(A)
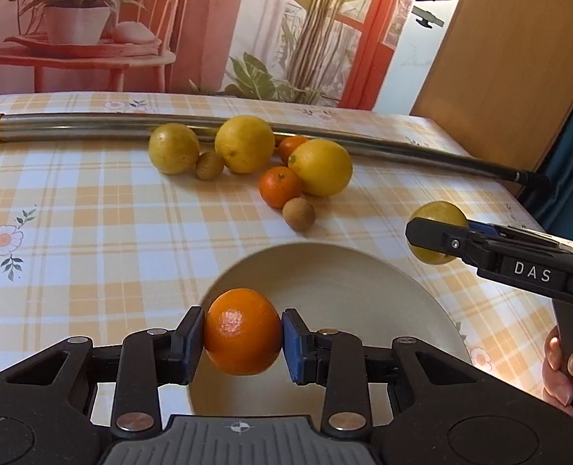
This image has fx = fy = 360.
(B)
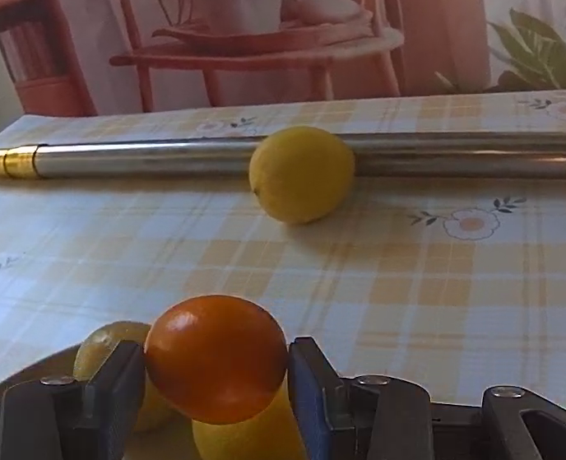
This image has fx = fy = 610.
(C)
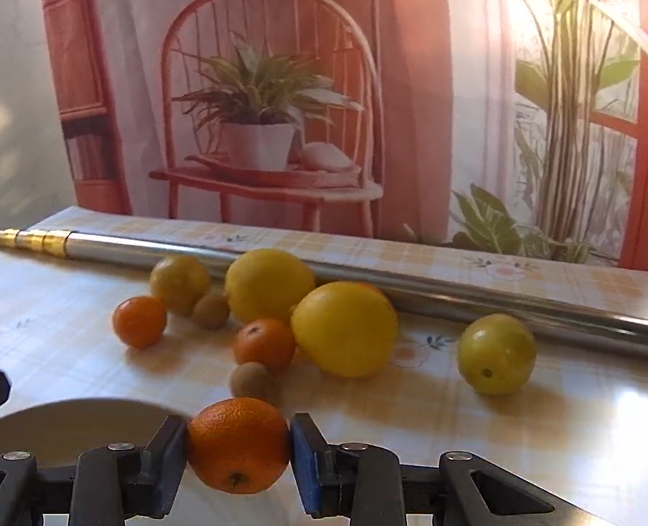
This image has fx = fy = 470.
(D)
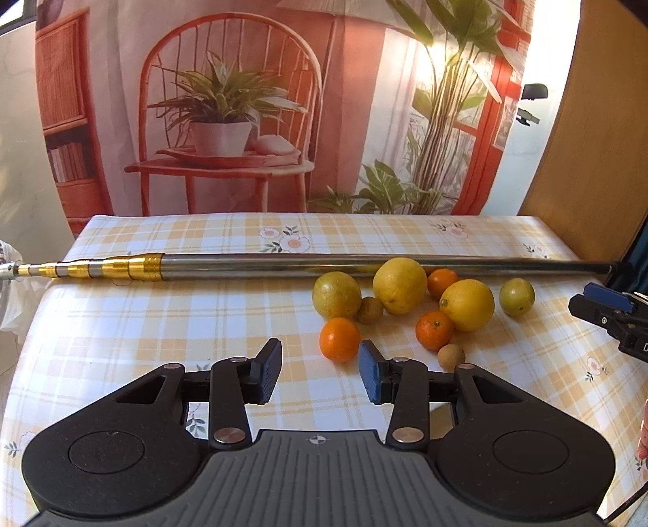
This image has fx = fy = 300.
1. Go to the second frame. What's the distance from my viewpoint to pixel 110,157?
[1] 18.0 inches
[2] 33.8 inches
1
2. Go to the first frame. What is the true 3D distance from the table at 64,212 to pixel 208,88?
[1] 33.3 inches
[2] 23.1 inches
2
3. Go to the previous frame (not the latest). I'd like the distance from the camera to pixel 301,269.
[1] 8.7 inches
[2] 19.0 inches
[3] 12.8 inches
3
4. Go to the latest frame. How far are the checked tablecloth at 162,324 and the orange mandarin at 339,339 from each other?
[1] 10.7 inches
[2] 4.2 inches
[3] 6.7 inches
3
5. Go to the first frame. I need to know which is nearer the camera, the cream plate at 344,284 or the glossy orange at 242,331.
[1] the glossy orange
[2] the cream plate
1
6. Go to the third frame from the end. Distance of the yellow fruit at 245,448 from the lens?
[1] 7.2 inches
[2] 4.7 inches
1
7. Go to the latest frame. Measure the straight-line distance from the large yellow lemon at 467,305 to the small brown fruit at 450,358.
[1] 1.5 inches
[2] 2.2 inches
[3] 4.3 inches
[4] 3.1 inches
2
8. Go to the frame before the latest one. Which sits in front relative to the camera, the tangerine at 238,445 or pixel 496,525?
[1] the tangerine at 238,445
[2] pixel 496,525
2
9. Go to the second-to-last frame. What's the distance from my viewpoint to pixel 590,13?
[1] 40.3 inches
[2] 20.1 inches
2
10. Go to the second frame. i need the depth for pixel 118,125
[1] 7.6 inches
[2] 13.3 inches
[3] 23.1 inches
3
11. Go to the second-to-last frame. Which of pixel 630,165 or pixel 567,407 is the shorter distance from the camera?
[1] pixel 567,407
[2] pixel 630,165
1
